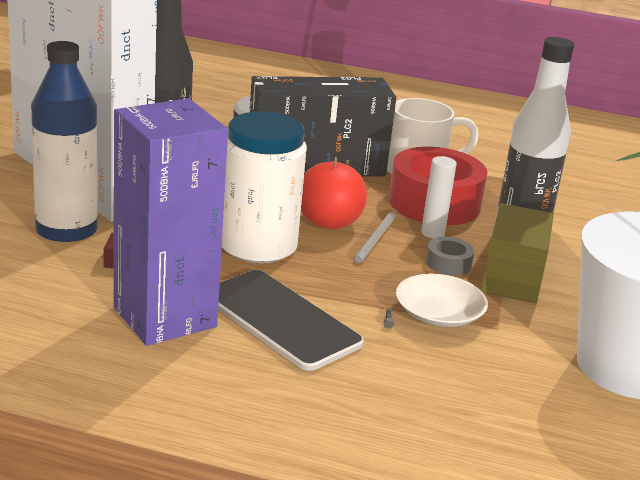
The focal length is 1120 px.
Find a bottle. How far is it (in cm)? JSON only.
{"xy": [540, 135], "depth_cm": 115.3}
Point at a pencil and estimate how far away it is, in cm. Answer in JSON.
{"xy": [375, 237], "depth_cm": 120.2}
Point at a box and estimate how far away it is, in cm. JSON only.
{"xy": [334, 117], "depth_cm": 130.6}
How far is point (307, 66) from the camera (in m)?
1.672
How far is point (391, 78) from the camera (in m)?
1.660
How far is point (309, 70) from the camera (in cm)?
165.8
